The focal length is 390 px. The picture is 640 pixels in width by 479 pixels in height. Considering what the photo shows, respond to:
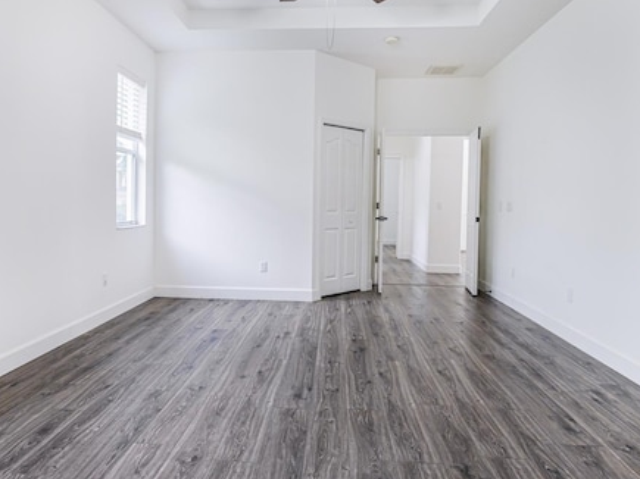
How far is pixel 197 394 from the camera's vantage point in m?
2.33

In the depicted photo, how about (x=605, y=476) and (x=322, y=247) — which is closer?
(x=605, y=476)

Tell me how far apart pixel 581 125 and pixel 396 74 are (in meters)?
2.59

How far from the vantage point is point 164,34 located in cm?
389

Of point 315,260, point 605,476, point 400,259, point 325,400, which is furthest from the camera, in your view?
point 400,259

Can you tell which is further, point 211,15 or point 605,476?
point 211,15

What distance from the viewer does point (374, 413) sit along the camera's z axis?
2.18 meters

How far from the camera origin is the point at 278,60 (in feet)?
14.3

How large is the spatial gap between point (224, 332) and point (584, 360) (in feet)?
9.30

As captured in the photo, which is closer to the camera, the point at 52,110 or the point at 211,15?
the point at 52,110

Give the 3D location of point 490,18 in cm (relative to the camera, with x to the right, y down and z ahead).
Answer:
(159, -208, 359)

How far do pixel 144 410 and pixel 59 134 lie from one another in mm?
2179

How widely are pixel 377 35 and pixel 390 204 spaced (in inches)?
268

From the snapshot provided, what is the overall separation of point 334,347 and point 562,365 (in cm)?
165

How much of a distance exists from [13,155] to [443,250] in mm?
6007

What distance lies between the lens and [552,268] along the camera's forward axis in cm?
370

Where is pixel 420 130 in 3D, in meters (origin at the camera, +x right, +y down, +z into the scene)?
(1.33, -1.49, 5.22)

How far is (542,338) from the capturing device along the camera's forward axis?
3.49 meters

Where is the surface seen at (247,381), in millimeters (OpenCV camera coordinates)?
(-468, 899, 2518)

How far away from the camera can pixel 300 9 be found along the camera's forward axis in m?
3.74

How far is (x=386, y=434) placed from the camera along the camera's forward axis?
200cm

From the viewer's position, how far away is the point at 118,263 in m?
3.80

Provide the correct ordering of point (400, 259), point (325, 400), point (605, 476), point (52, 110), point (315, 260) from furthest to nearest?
1. point (400, 259)
2. point (315, 260)
3. point (52, 110)
4. point (325, 400)
5. point (605, 476)
